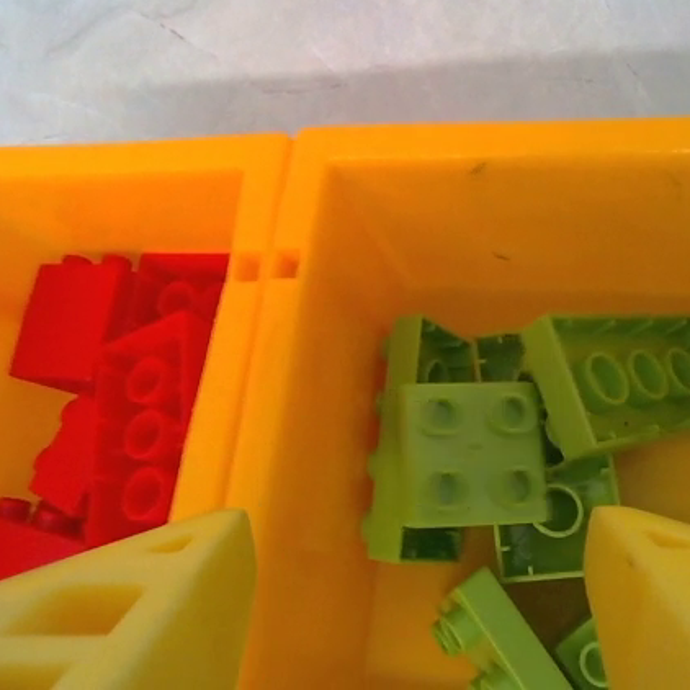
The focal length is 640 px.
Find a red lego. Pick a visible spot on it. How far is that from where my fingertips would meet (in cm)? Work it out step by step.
Where the fingertips would meet: pixel (418, 542), depth ≈ 9.3 cm
Red lego: pixel (79, 296), depth ≈ 20.4 cm
Ahead = object depth - fingertip depth = 20.4 - 9.3 = 11.1 cm
Right of the fingertips ≈ -10.6 cm
Down from the fingertips ≈ -3.6 cm
Straight-line distance = √(ahead² + right² + down²) = √(11.1² + (-10.6)² + (-3.6)²) = 15.8 cm
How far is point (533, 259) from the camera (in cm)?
17.7
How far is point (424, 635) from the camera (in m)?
0.176
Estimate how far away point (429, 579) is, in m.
0.181
